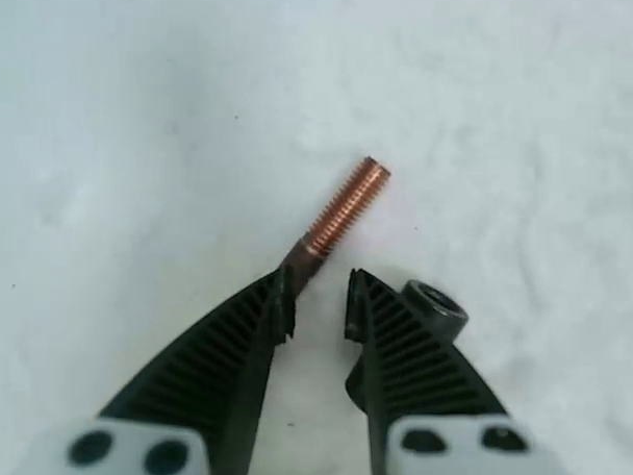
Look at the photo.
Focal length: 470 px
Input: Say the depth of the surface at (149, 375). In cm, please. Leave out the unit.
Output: 9.2
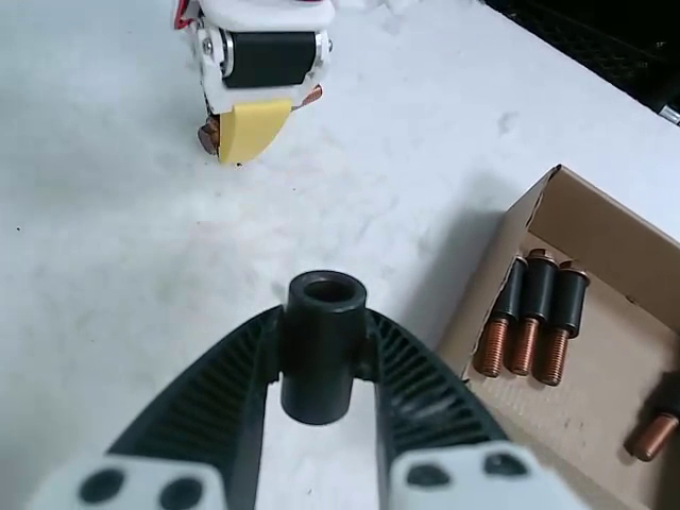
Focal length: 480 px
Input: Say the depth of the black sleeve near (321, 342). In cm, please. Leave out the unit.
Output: 12.1
